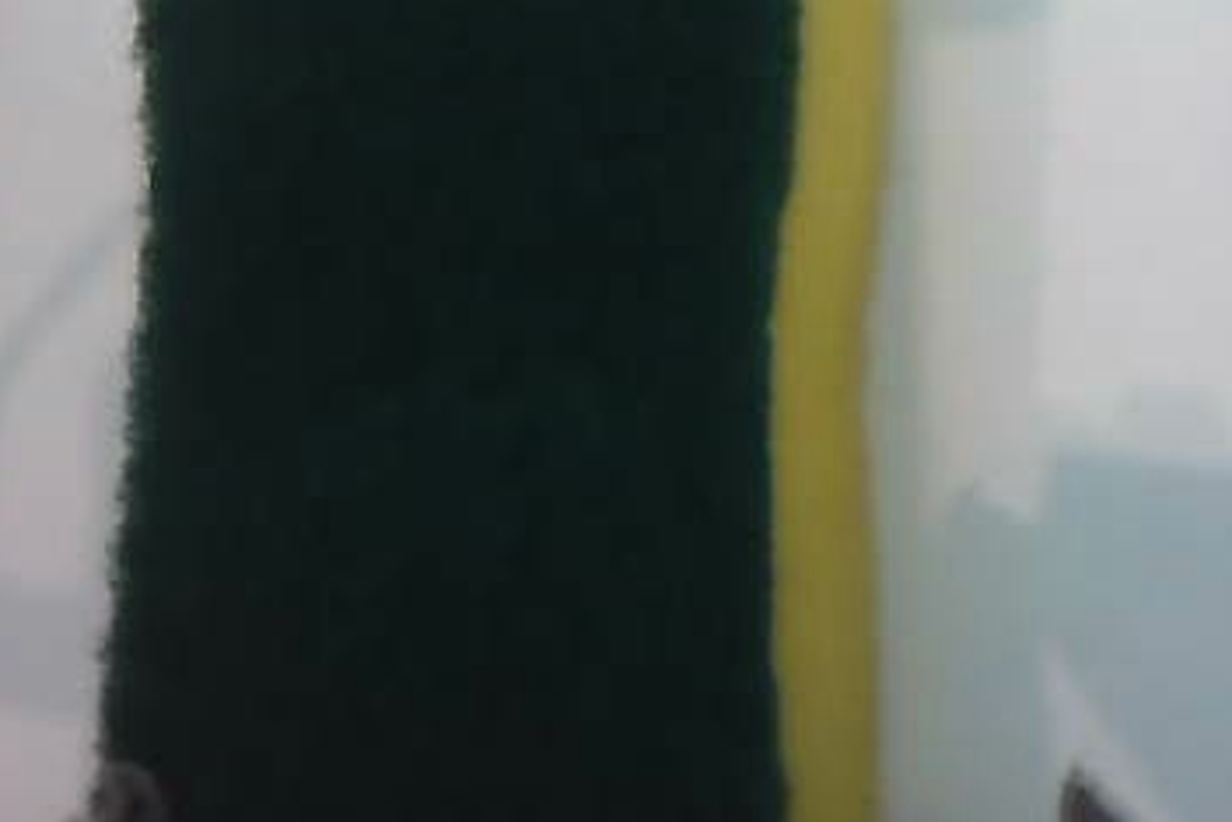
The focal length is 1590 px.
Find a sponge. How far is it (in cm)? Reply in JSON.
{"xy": [488, 652], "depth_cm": 14.5}
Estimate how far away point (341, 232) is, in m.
0.15
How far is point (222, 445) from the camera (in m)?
0.16
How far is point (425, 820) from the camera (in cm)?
14.6
